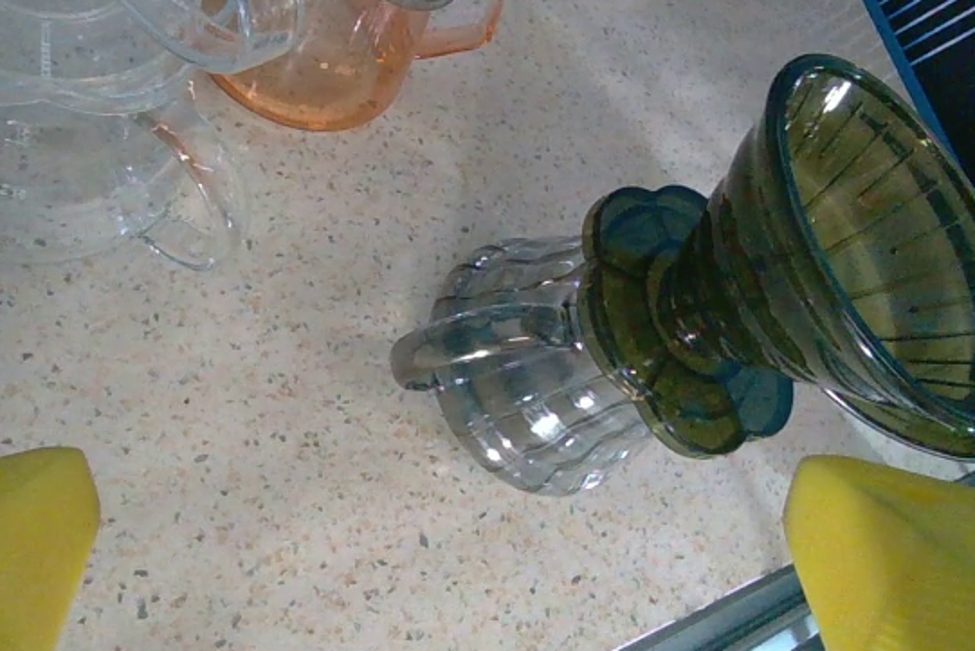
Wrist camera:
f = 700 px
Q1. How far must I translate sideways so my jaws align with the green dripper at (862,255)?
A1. Close to 137 mm to the right.

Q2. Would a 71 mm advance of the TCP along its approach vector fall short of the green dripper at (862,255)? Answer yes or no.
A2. Yes

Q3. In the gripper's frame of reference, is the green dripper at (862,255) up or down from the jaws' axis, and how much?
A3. It's 36 mm down in the gripper's frame.

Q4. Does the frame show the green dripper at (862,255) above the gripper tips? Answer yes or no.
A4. Yes.

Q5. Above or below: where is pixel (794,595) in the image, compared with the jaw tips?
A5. Pixel (794,595) appears below the jaw tips in the image.

